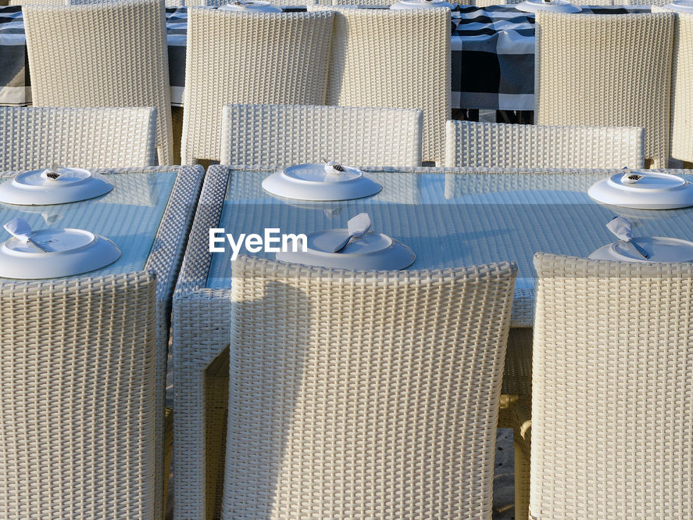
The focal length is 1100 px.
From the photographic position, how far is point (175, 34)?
12.9 feet

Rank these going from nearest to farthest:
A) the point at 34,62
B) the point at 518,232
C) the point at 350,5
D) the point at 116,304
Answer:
the point at 116,304 → the point at 518,232 → the point at 34,62 → the point at 350,5

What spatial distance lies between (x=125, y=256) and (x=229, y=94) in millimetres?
1699

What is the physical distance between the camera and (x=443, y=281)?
1.53 metres

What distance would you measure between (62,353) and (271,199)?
83 centimetres

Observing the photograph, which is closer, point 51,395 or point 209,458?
point 51,395

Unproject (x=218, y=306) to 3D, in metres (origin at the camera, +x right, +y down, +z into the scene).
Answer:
(-0.20, 0.07, 1.74)

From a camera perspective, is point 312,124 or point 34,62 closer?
point 312,124

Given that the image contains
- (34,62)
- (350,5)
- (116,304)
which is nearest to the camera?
(116,304)

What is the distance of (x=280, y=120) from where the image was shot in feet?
9.24

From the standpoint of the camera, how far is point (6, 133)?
9.00 ft

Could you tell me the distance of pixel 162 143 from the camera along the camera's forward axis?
3665 mm

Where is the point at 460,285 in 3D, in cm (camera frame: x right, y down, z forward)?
(16, 4, 154)

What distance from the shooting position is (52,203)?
2231 mm

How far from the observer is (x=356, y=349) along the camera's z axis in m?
1.58

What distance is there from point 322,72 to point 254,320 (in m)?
2.14

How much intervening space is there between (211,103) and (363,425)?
213 cm

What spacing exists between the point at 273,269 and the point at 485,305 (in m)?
0.31

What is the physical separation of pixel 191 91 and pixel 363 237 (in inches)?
69.8

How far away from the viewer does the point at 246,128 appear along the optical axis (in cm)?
280

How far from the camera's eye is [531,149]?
2.76 meters

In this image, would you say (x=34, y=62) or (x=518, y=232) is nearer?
(x=518, y=232)

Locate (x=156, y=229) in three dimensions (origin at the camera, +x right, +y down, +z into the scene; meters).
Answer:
(-0.36, -0.06, 2.08)
